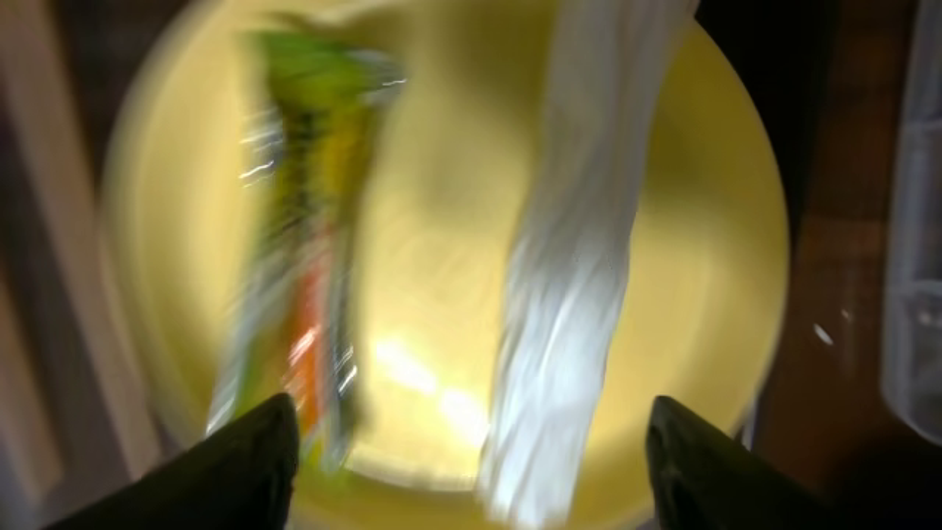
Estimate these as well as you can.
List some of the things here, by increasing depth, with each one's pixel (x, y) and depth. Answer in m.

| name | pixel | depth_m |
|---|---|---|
| yellow plate | [699, 324] | 0.144 |
| clear plastic container | [911, 362] | 0.145 |
| colorful plastic wrapper | [290, 331] | 0.147 |

